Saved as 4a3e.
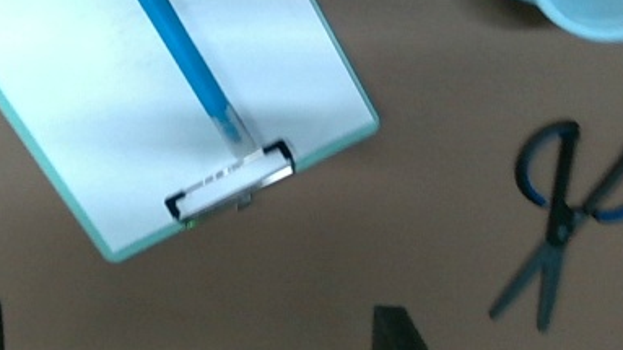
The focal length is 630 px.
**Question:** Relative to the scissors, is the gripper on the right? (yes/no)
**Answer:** No

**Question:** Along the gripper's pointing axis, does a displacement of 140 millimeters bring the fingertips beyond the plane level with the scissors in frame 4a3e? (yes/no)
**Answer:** No

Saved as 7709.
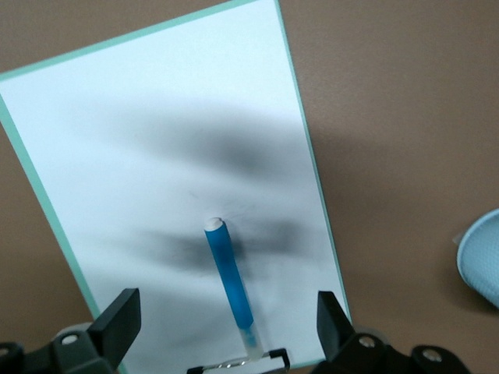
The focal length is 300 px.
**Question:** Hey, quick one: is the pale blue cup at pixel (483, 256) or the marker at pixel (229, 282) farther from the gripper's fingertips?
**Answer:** The pale blue cup

